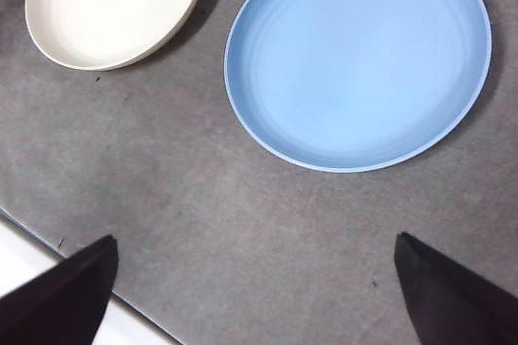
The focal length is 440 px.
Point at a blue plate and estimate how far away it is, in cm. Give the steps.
Position in the image: (359, 50)
Opposite edges: (225, 54), (489, 54)
Span in pixels = 489 − 225 = 264 px
Physical span ≈ 19.8 cm
Depth = focal length × physical span ÷ span in pixels = 440 × 19.8 ÷ 264 = 33.0 cm
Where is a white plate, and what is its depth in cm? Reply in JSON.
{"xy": [107, 3], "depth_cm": 45.3}
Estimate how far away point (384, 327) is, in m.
0.296
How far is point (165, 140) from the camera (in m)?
0.391
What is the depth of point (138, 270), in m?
0.360
